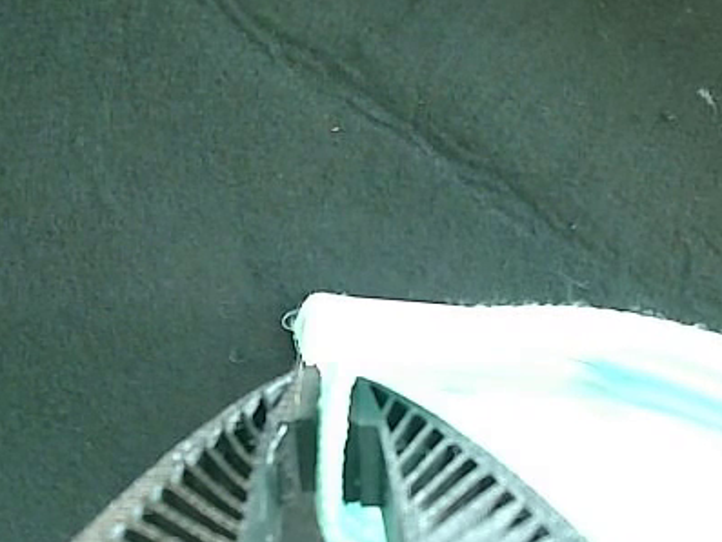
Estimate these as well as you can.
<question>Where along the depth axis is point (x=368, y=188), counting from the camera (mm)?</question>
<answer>Approximately 264 mm.</answer>
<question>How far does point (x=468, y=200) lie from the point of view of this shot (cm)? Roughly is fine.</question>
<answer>26 cm from the camera.</answer>
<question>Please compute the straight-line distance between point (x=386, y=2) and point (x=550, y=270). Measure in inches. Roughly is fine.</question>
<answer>About 4 in.</answer>
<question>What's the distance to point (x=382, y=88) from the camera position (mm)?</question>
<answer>268 mm, roughly.</answer>
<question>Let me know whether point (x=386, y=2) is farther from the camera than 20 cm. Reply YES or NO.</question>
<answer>YES</answer>
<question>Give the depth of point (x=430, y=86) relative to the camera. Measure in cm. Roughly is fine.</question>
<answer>Its depth is about 27 cm.</answer>
